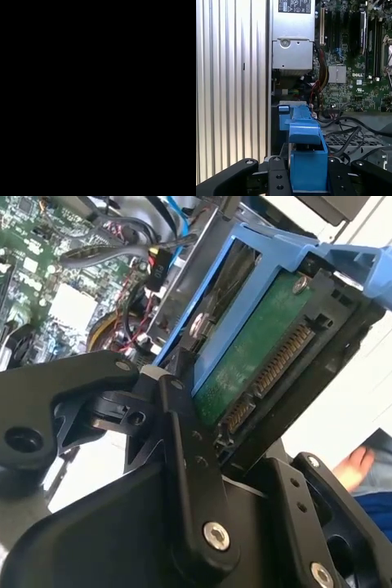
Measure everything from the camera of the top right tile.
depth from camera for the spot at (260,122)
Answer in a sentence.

The depth of the spot at (260,122) is 42 cm.

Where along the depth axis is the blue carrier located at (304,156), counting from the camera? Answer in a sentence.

Seen from the camera, the blue carrier located at (304,156) lies at a depth of 11 cm.

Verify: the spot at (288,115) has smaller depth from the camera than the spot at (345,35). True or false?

True

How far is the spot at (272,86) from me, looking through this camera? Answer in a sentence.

Along the camera's viewing axis, the spot at (272,86) is 27 cm out.

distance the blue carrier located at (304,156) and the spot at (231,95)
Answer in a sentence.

The actual distance between the blue carrier located at (304,156) and the spot at (231,95) is close to 35 cm.

